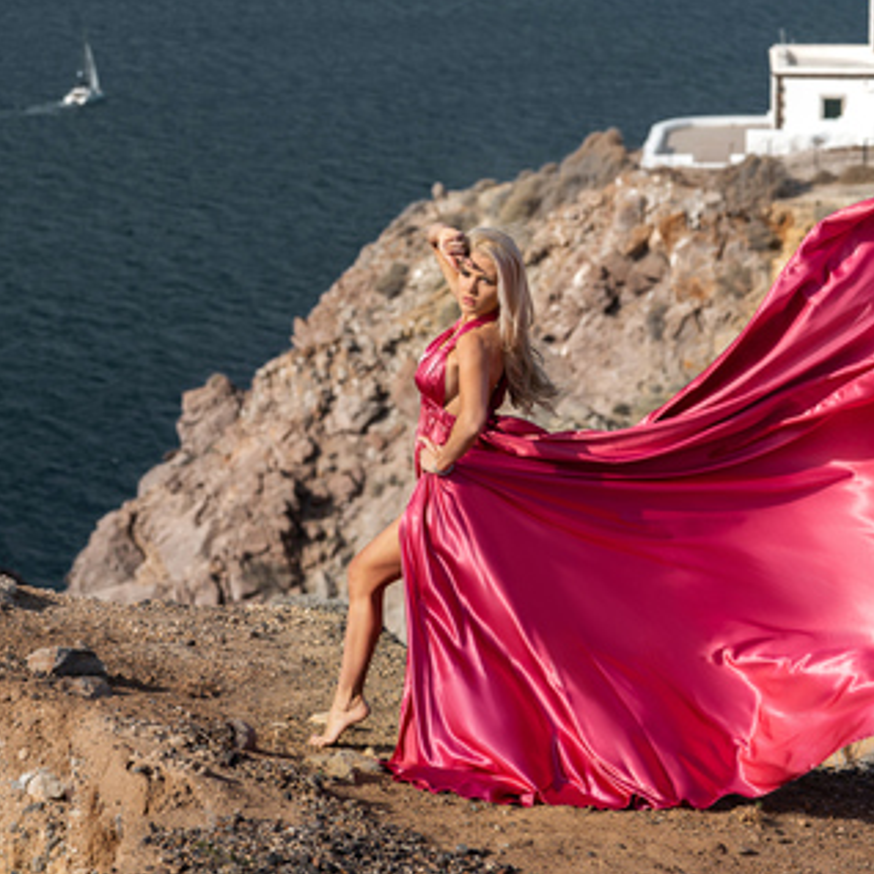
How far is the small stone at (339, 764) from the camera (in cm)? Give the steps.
Opposite edges: (308, 766), (382, 766)
True span: about 34.4 cm
Span in the image = 382 - 308 = 74 px
Focal length: about 2040 px
Depth = focal length * true span / span in the image = 2040 * 34.4 / 74 = 948.3 cm
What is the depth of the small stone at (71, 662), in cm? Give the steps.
Opposite edges: (26, 660), (103, 663)
True span: about 38.4 cm
Span in the image = sqrt((103 - 26)^2 + (663 - 660)^2) = 77 px
Depth = focal length * true span / span in the image = 2040 * 38.4 / 77 = 1017.4 cm
